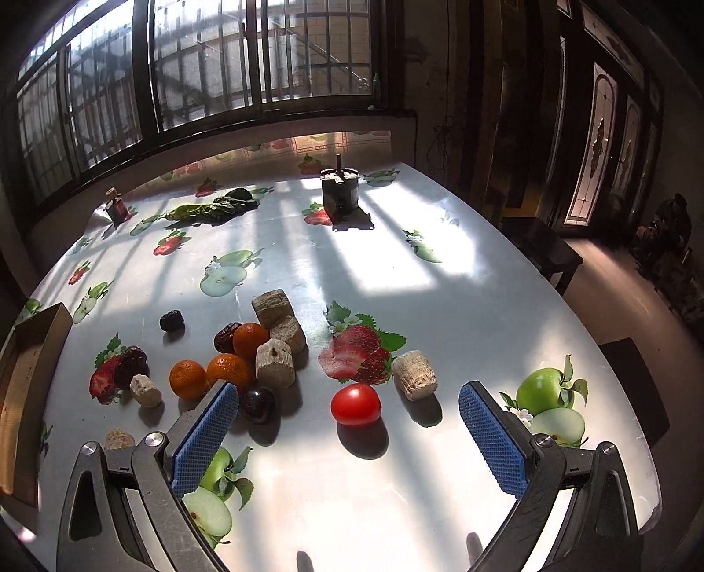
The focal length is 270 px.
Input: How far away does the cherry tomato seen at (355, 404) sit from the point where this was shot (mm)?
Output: It's 156 mm away.
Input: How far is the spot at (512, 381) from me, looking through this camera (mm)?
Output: Maybe 180 mm.
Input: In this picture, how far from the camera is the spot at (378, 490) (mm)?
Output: Around 137 mm.
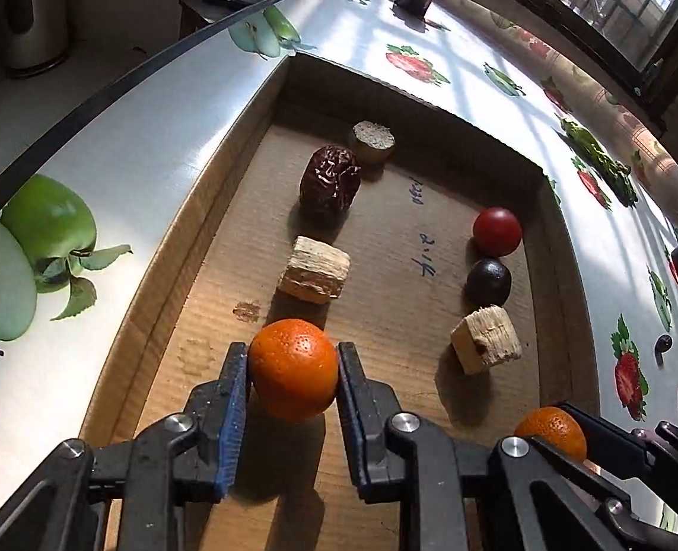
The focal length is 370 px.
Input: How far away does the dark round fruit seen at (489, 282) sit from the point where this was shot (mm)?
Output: It's 175 mm away.
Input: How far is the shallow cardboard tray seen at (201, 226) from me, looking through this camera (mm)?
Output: Maybe 135 mm.
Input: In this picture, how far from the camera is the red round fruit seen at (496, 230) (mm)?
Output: Around 192 mm.
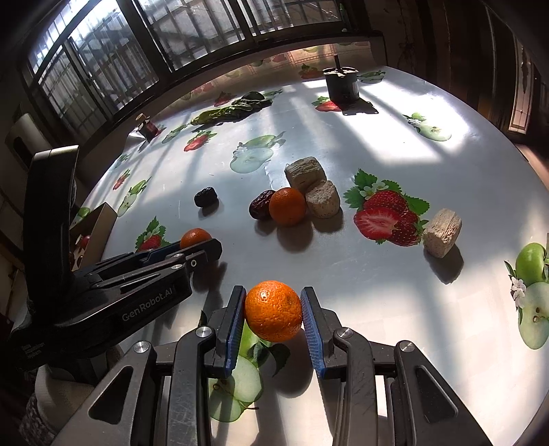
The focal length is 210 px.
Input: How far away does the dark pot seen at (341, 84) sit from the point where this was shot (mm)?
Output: It's 267 mm away.
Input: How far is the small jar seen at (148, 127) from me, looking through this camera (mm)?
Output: Maybe 547 mm.
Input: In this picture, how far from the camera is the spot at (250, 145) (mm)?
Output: Around 284 mm.
